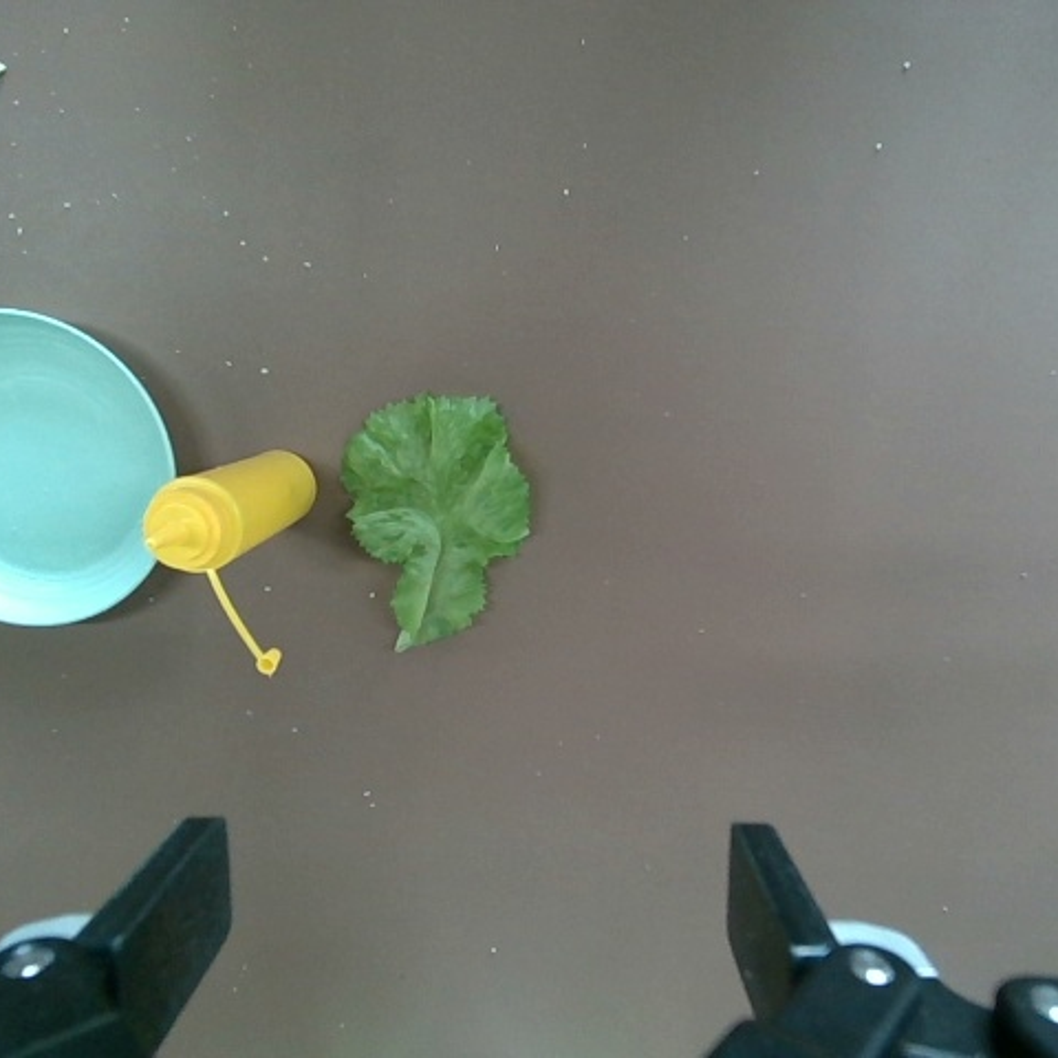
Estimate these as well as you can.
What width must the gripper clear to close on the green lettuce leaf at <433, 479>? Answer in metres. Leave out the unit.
0.109
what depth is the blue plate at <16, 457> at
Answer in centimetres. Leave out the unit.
54.4
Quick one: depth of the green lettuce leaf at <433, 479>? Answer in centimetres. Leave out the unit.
53.7
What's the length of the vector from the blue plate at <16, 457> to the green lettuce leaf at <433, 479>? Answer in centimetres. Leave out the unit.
27.0
